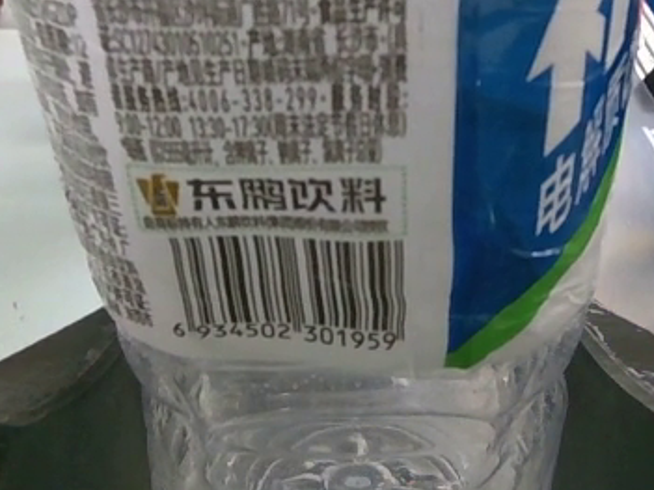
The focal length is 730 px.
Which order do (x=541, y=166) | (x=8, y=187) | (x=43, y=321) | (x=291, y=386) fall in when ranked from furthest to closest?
(x=8, y=187), (x=43, y=321), (x=291, y=386), (x=541, y=166)

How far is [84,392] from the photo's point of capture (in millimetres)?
83

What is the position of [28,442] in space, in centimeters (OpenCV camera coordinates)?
(-2.7, 1.8, 7.0)

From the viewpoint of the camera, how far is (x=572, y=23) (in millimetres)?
60

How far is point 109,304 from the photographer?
0.272 ft

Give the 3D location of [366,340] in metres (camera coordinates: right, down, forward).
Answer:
(0.004, 0.010, 0.080)

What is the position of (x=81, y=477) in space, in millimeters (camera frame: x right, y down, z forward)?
(-27, 25, 83)

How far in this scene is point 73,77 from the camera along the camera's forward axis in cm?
6.5

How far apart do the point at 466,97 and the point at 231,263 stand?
2.9 cm

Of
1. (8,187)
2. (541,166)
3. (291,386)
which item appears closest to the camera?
(541,166)

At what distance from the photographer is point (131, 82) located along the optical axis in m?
0.06

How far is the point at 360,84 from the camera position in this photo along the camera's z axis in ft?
0.20

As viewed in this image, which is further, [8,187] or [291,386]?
[8,187]

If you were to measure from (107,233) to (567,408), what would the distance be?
6.6 centimetres

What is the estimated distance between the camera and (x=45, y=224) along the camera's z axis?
458 mm

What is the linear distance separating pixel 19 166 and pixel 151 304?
0.43 m

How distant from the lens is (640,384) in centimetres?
8.0

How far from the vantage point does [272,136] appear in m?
0.07

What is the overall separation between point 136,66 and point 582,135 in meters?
0.04

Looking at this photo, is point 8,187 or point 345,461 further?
point 8,187

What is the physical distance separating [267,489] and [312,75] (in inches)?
2.33

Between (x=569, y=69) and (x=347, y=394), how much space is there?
0.150ft

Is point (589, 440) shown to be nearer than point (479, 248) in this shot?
No
